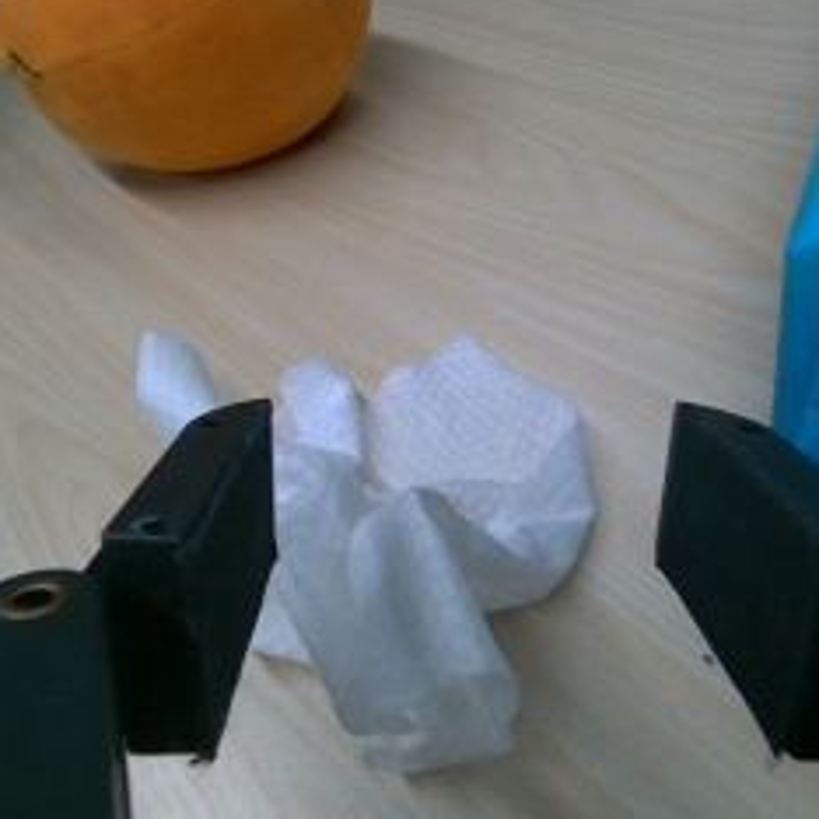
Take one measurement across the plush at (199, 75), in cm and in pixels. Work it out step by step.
Physical size: about 11.7 cm
Endpoints: (12, 75), (351, 75)
Size in the image = 351 - 12 = 339 px
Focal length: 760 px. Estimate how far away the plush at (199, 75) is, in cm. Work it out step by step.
Depth = focal length * physical size / size in the image = 760 * 11.7 / 339 = 26.2 cm
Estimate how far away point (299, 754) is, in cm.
14.9
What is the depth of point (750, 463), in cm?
8.0
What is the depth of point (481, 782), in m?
0.139
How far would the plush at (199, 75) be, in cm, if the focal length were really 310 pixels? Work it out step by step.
Depth = focal length * physical size / size in the image = 310 * 11.7 / 339 = 10.7 cm
